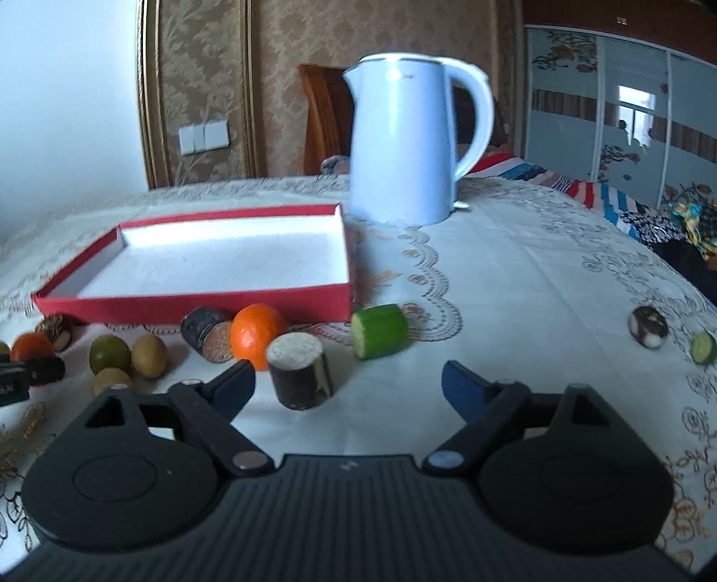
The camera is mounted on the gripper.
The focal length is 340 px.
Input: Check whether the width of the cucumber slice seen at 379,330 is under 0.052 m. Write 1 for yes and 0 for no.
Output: 1
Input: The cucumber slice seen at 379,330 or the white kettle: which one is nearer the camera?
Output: cucumber slice
